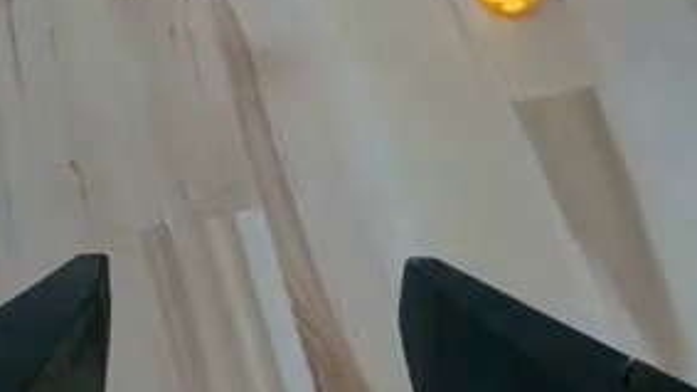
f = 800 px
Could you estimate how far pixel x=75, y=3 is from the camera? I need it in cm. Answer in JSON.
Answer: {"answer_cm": 28.0}
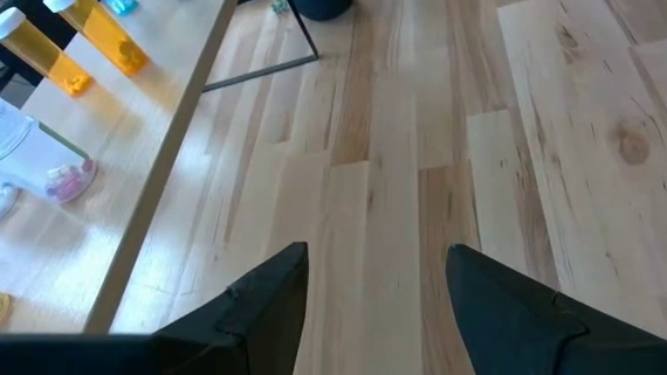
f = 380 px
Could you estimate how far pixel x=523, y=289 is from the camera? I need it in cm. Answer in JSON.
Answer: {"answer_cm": 7.5}
